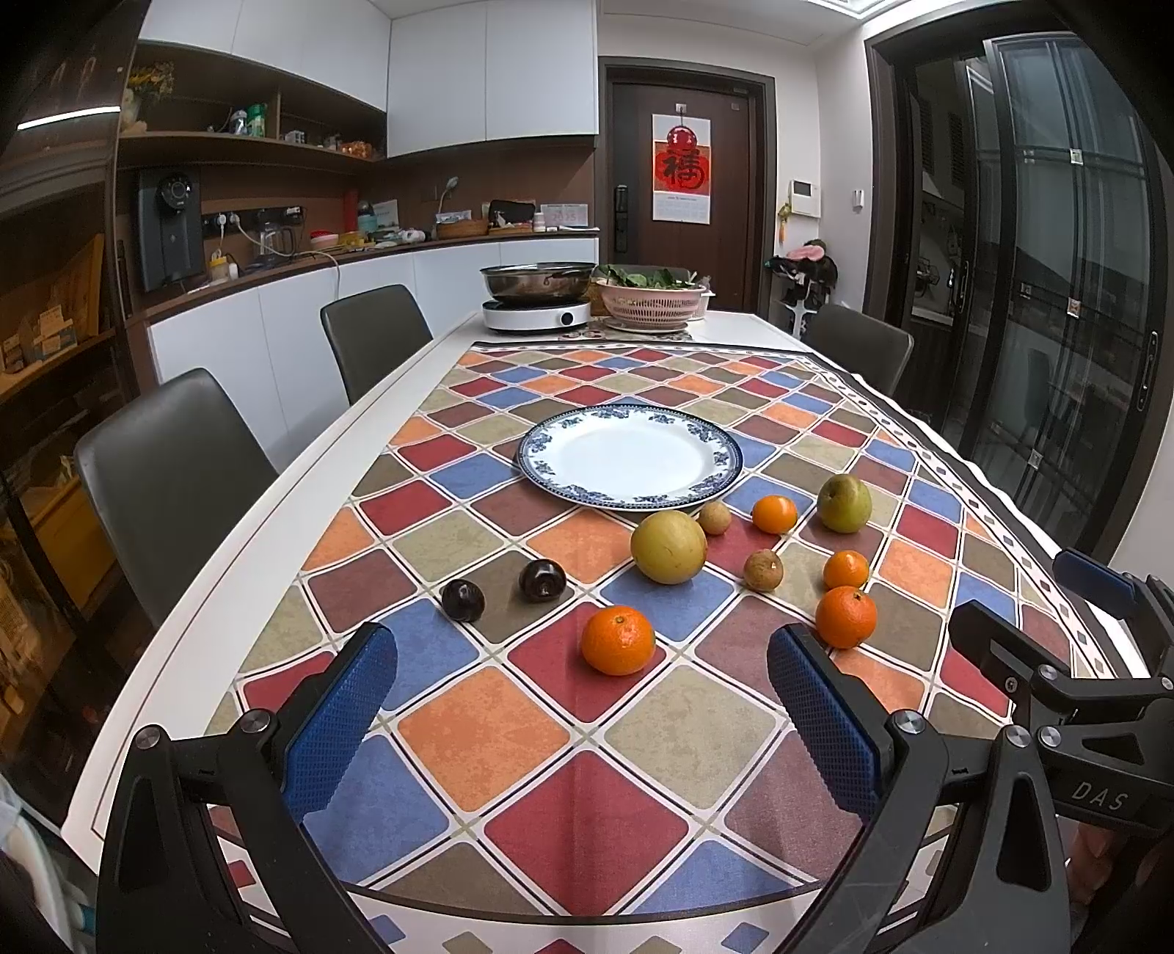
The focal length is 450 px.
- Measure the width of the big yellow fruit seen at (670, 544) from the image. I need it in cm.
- My estimate is 4.8 centimeters.
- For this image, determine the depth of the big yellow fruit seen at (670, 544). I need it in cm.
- It's about 27.6 centimeters away.
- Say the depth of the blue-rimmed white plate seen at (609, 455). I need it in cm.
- The depth is 44.9 centimeters.
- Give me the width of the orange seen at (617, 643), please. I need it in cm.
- It measures about 3.9 centimeters.
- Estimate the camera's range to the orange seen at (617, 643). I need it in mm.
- Looks like 224 millimeters.
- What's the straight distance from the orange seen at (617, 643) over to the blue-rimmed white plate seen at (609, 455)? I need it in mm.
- That's roughly 254 millimeters.
